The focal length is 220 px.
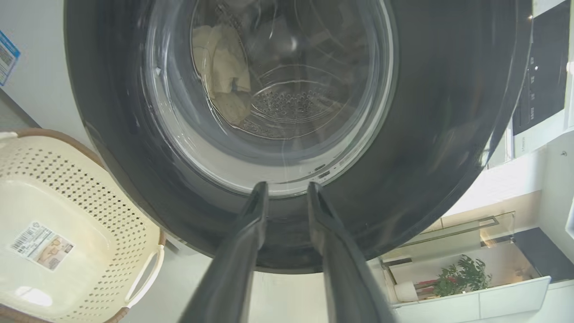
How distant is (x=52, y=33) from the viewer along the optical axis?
268mm

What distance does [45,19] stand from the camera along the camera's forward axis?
0.841 feet

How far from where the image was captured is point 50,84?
29.9 cm

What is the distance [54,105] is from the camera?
314 millimetres
